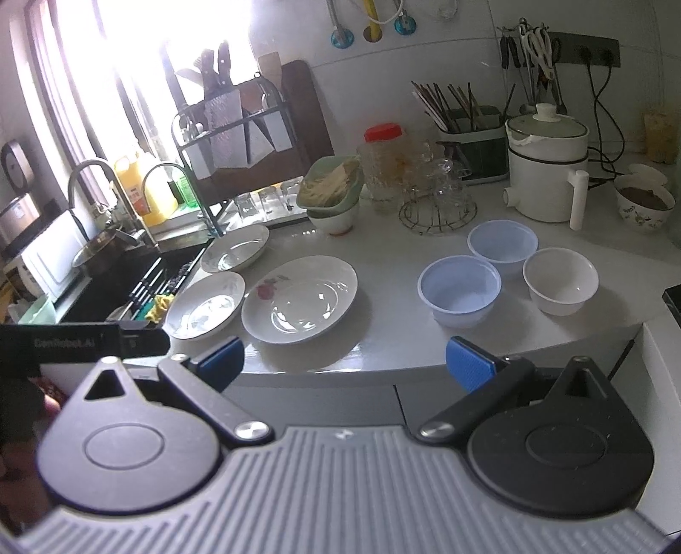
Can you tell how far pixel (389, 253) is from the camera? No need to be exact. Maybe 584 mm.
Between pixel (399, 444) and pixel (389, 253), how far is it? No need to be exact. roughly 541 mm
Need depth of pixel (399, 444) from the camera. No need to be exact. Somewhere near 50 mm.
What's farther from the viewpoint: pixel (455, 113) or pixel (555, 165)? The more distant is pixel (455, 113).
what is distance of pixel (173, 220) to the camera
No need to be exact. Depth: 1019 mm.
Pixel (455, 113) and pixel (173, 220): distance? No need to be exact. approx 991 mm
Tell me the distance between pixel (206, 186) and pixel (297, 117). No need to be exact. 299 mm
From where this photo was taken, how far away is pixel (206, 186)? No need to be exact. The depth is 748 mm.
